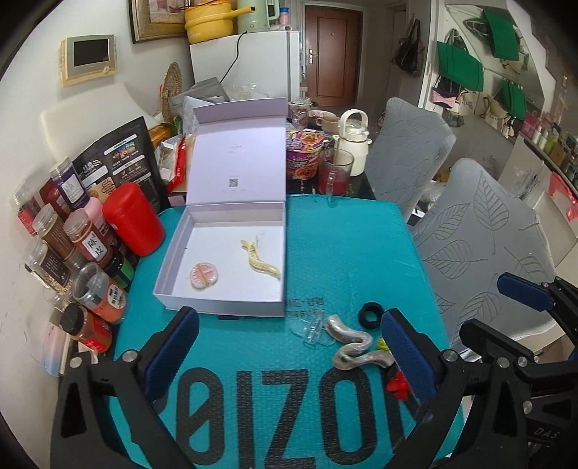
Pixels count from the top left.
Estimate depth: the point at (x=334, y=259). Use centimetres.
The point at (x=334, y=259) sits 43 cm from the camera.
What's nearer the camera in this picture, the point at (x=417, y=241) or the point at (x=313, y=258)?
The nearer to the camera, of the point at (x=417, y=241) and the point at (x=313, y=258), is the point at (x=313, y=258).
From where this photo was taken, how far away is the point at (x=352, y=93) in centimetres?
The range from the camera to the point at (x=352, y=93) is 315 cm.
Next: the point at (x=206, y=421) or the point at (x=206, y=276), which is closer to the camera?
Between the point at (x=206, y=421) and the point at (x=206, y=276), the one that comes first in depth is the point at (x=206, y=421).
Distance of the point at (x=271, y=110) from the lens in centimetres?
Relative to the camera, the point at (x=271, y=110) sits at a depth of 45 cm.
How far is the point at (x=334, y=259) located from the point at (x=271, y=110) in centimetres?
The Euclidean distance from the point at (x=334, y=259) to the point at (x=271, y=110) measures 37 cm.
